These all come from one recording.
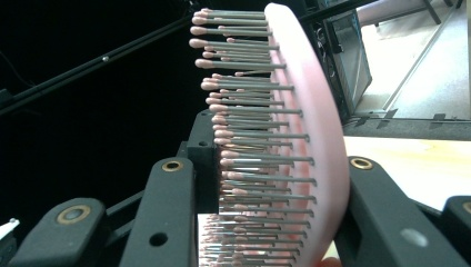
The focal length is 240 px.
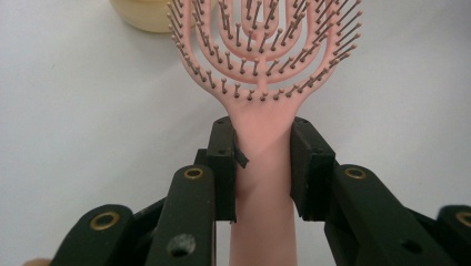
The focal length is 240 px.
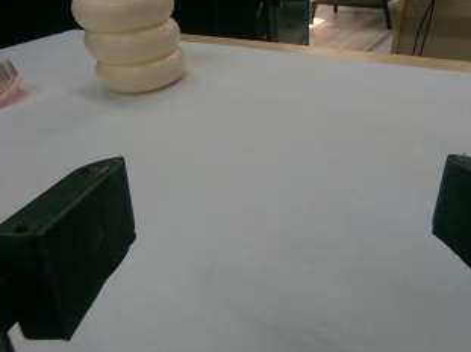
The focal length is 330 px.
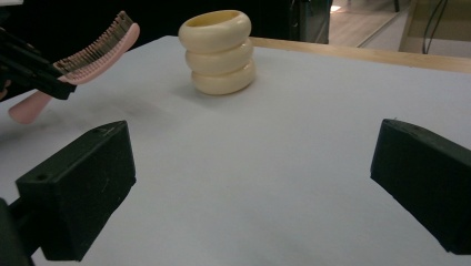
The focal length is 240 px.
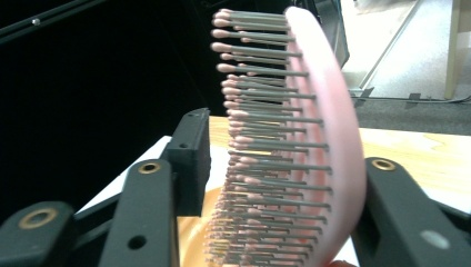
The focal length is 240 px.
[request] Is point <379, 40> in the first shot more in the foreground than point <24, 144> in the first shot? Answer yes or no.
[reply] No
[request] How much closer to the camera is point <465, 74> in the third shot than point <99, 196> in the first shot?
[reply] 0.80 m
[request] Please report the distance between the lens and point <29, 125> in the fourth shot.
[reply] 0.39 m
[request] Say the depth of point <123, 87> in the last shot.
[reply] 1.06 m
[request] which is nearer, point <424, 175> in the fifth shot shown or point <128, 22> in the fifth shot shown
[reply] Point <424, 175> in the fifth shot shown
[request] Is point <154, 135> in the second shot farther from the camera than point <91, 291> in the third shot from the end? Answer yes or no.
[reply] Yes
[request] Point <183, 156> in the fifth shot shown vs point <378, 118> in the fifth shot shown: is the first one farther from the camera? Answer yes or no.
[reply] No
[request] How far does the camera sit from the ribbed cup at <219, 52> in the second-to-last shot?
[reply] 0.32 m
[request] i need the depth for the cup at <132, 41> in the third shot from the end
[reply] 0.34 m
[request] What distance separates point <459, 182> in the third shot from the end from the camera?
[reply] 0.08 m
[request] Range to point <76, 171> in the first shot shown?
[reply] 1.06 m
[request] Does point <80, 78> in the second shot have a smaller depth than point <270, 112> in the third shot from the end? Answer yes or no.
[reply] Yes
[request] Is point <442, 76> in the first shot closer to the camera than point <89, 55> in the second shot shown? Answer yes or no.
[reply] No
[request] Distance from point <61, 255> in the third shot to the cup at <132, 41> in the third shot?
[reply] 0.32 m
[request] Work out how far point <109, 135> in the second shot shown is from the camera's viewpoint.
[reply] 0.18 m
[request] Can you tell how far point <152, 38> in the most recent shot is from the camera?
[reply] 1.10 m
